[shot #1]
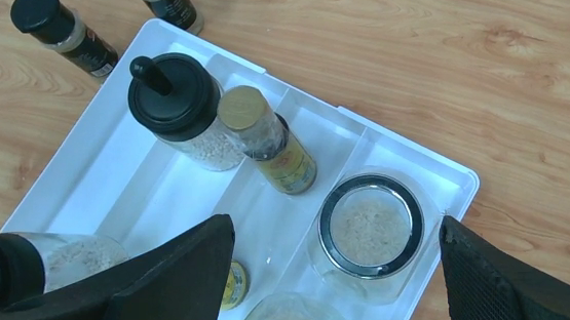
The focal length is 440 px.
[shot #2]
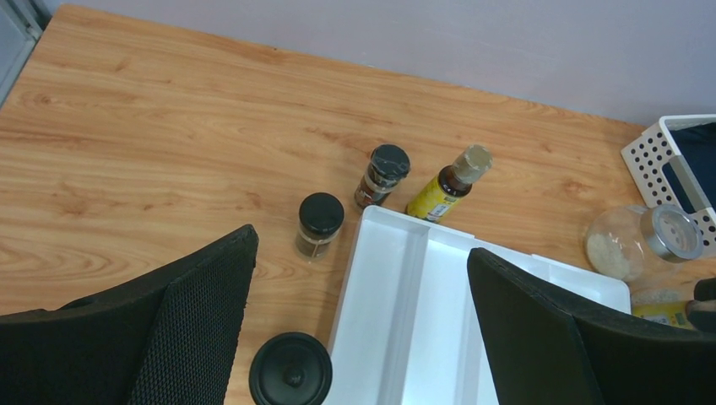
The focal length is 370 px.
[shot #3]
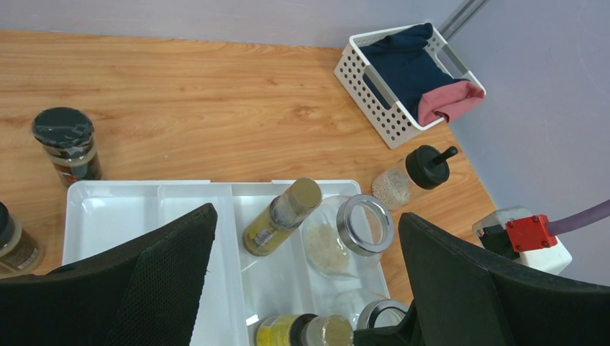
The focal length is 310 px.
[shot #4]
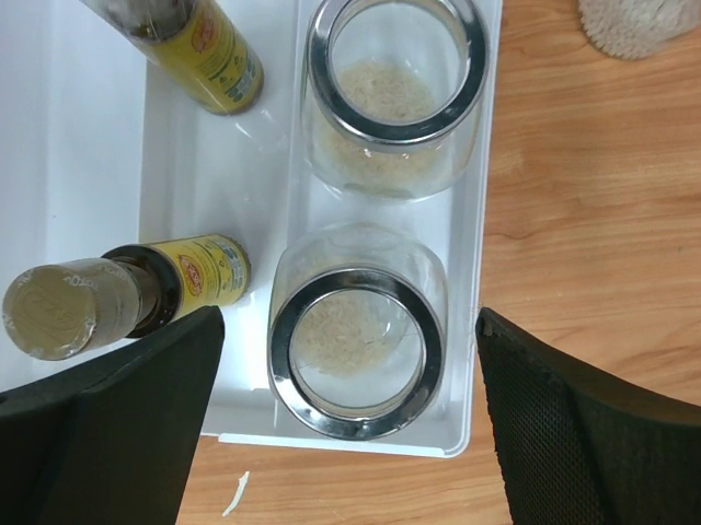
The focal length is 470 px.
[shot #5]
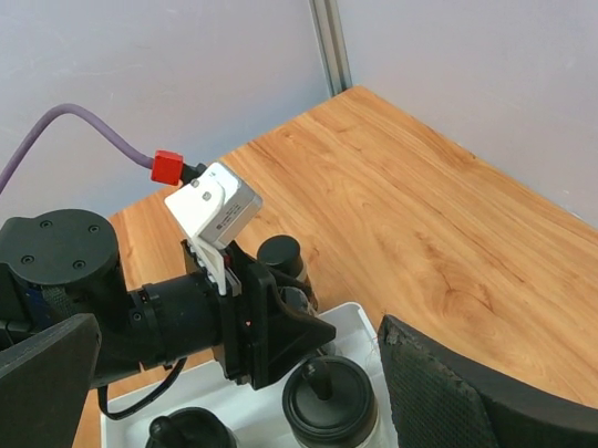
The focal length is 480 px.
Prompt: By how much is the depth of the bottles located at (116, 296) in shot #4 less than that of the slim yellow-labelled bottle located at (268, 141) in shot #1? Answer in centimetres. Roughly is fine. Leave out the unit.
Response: 14

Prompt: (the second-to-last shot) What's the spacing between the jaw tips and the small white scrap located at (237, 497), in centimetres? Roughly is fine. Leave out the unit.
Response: 21

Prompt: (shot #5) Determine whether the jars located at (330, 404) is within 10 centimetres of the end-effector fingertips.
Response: No.

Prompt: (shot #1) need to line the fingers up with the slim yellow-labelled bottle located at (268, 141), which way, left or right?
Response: left

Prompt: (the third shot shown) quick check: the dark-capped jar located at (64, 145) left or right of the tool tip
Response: left

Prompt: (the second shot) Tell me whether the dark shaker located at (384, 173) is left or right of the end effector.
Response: right

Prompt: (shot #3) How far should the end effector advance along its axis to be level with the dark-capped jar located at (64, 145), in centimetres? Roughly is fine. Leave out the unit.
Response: 9

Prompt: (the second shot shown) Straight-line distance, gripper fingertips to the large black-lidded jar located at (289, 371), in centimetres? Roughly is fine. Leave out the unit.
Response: 16

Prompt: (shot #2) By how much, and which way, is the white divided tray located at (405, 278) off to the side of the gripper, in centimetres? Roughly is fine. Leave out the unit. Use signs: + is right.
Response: +5

